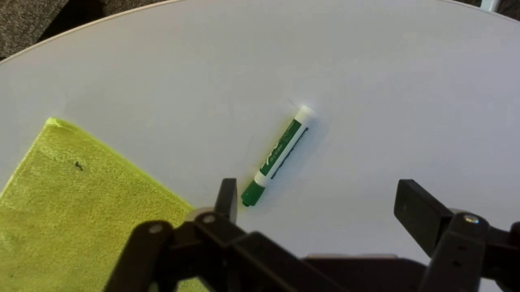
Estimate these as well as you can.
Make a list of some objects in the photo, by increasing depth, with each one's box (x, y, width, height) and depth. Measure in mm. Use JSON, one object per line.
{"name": "green and white marker", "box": [241, 106, 72, 100], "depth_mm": 303}
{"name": "yellow-green cloth", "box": [0, 118, 192, 174], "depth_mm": 307}

